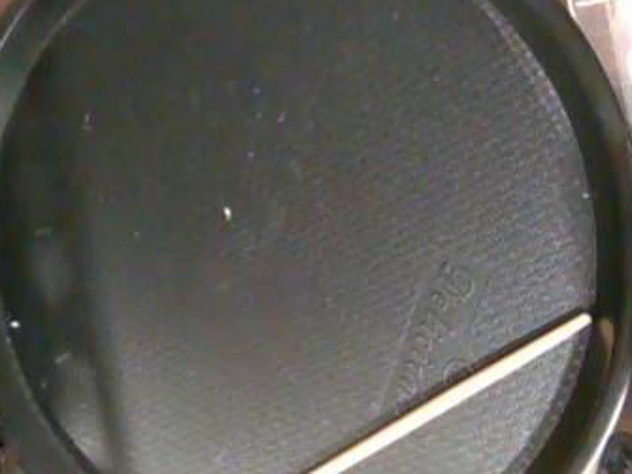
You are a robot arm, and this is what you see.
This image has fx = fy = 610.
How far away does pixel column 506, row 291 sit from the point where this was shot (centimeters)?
26.8

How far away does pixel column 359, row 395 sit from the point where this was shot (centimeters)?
29.5

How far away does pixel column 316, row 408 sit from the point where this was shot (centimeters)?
30.3

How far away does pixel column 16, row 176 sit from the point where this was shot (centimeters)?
35.4

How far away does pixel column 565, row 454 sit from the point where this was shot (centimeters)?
25.7

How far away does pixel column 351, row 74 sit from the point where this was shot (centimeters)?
28.3

